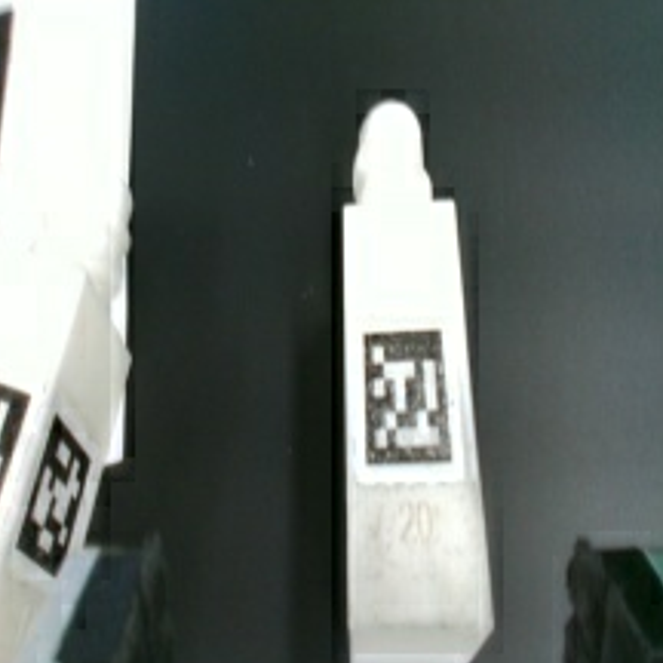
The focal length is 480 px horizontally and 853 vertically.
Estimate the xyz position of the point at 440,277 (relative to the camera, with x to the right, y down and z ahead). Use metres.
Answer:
(0.028, -0.008, 0.122)

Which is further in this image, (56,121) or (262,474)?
(56,121)

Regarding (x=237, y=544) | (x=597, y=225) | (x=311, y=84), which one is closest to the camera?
(x=237, y=544)

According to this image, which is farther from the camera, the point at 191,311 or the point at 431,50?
the point at 431,50

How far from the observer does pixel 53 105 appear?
18.1cm

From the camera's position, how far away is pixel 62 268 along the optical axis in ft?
0.417

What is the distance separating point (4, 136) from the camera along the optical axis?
0.178 metres

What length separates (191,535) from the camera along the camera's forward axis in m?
0.140

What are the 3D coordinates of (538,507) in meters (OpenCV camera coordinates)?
(0.059, 0.028, 0.138)

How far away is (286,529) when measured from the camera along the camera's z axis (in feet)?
0.459

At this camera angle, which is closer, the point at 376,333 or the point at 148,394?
the point at 376,333

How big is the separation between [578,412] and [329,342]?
7.6 cm

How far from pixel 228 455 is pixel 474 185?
0.317ft

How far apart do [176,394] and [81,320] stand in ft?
0.104

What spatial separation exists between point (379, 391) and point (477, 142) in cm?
8.4

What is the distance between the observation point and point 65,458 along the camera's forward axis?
127mm

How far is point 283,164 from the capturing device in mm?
173

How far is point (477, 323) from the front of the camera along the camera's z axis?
15.4 centimetres

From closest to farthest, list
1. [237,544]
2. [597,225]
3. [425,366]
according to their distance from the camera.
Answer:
1. [425,366]
2. [237,544]
3. [597,225]

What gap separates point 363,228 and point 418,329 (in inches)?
0.85

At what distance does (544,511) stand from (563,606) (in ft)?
0.049

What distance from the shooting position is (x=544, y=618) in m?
0.131

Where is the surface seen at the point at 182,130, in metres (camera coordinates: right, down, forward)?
(-0.054, -0.041, 0.178)
